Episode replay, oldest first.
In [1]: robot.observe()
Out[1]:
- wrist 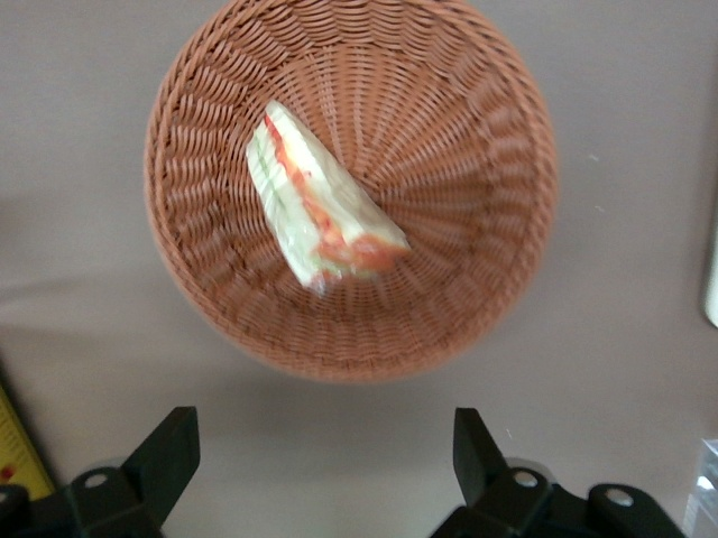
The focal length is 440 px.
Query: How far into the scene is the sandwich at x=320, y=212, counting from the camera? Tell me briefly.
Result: Its depth is about 25.4 cm.
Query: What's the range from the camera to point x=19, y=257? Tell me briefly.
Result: That's 39.3 cm.
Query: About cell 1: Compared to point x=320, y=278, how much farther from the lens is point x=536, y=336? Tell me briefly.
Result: Looks like 15.6 cm.
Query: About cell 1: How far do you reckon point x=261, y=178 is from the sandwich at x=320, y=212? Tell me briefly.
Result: They're about 6.9 cm apart.
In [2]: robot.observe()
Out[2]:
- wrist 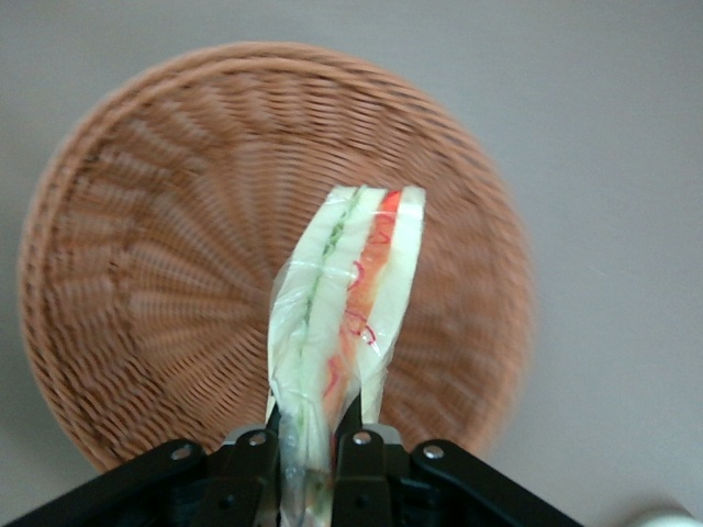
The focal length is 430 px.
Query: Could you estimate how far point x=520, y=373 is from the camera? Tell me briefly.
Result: Estimated at 23.9 cm.
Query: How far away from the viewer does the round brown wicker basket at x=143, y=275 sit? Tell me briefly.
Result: Depth: 28.4 cm.
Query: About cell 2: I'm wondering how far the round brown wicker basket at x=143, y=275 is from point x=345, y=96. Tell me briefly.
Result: That's roughly 17.6 cm.
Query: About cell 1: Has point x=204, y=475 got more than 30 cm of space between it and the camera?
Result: yes
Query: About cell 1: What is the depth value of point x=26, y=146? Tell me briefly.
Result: 35.9 cm or so.
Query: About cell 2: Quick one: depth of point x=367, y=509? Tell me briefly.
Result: It's 8.4 cm away.
